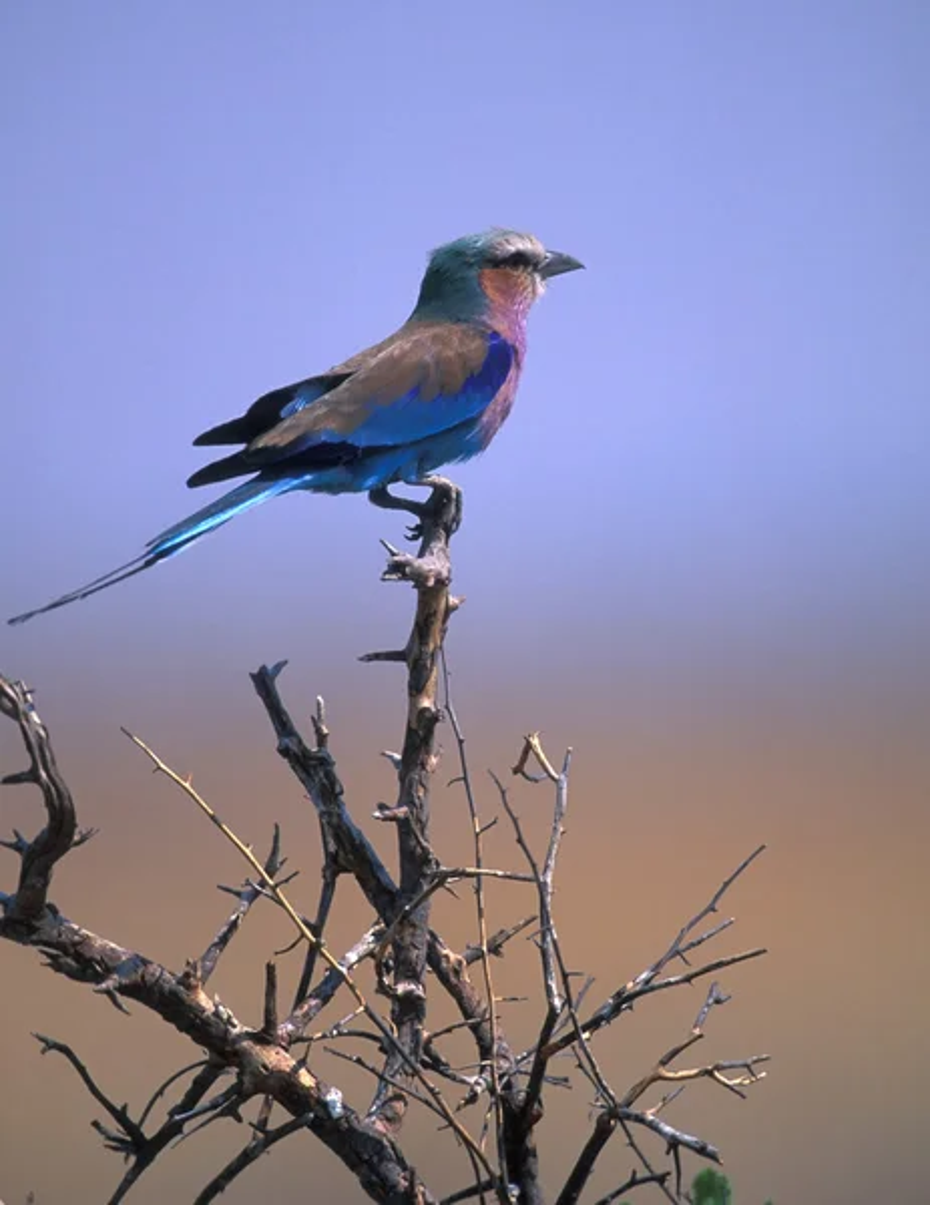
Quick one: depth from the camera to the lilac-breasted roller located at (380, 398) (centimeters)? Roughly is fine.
That's 115 cm.

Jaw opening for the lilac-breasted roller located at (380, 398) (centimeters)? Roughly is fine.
Looks like 8 cm.

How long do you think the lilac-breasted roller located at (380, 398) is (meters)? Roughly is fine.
I'd say 0.40 m.

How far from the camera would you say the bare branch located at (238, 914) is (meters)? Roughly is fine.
About 0.87 m from the camera.

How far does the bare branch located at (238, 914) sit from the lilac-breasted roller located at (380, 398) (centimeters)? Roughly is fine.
38 cm or so.

